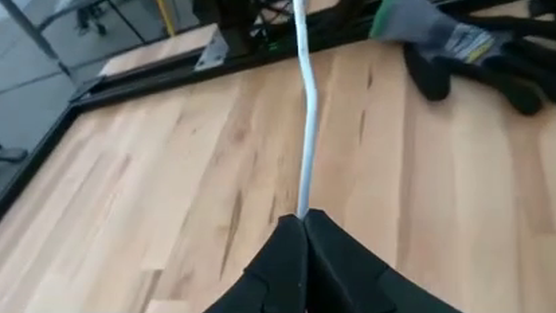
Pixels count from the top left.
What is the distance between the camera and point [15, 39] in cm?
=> 470.6
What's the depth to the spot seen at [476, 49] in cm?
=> 42.8
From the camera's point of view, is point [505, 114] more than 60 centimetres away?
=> Nope.
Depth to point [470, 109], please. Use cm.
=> 39.8
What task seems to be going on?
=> Gripping or pulling a cord
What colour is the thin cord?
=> White
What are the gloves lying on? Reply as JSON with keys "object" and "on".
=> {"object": "gloves", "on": "wooden tabletop"}
